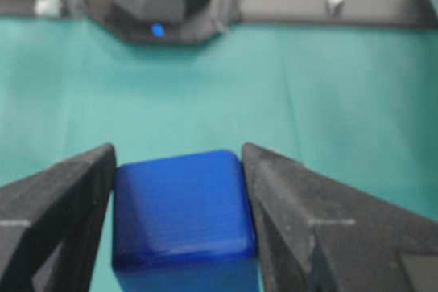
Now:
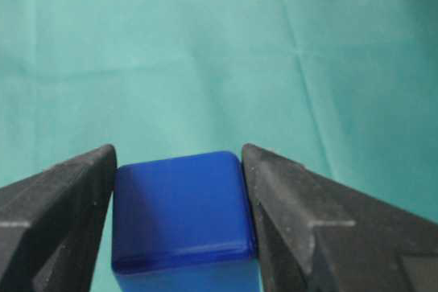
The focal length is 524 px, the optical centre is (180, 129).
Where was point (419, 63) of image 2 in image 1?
hidden
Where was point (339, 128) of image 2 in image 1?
hidden
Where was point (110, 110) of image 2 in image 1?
hidden
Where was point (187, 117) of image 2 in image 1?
hidden
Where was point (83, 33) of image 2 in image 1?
hidden
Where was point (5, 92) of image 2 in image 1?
hidden
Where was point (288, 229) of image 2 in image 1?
on the gripper
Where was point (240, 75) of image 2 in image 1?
hidden
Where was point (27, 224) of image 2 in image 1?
on the gripper
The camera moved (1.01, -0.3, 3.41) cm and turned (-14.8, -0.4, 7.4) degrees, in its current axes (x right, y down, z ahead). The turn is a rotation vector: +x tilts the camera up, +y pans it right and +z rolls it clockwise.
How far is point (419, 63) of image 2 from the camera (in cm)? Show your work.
In image 1: hidden, so can't triangulate
Depth by eye ≈ 45.7 cm
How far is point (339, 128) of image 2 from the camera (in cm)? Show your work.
In image 1: hidden, so can't triangulate
Depth by eye ≈ 43.2 cm
